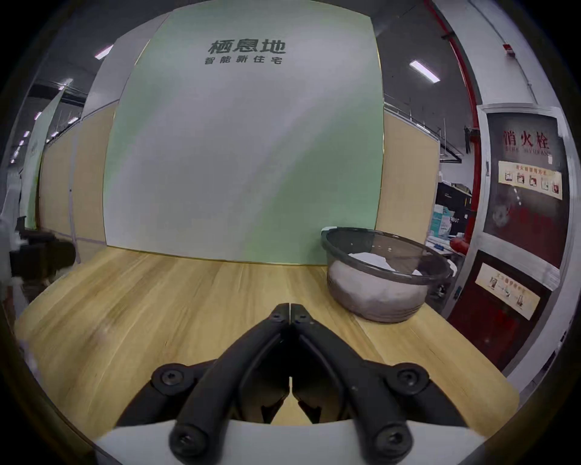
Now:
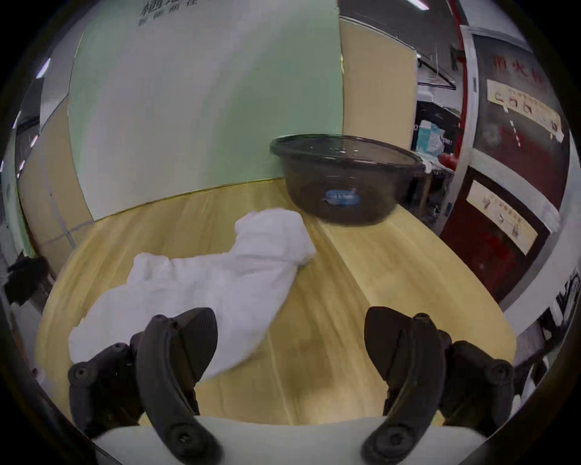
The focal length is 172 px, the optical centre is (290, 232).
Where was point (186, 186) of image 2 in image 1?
[218, 253]
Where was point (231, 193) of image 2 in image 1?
[265, 272]
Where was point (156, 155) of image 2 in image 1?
[195, 211]
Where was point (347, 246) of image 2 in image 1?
[383, 343]
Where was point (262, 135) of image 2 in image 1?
[304, 222]
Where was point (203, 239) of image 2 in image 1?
[244, 321]
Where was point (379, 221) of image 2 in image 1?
[407, 318]
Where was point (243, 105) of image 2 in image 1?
[292, 189]
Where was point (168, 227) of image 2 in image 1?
[199, 295]
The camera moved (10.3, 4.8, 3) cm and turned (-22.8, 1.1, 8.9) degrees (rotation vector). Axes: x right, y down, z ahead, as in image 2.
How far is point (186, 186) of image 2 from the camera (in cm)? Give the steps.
In image 1: (218, 253)
Lens distortion: too large to triangulate
Estimated depth ≈ 52.3 cm
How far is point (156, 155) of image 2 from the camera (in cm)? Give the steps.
In image 1: (195, 211)
Lens distortion: too large to triangulate
Estimated depth ≈ 42.8 cm
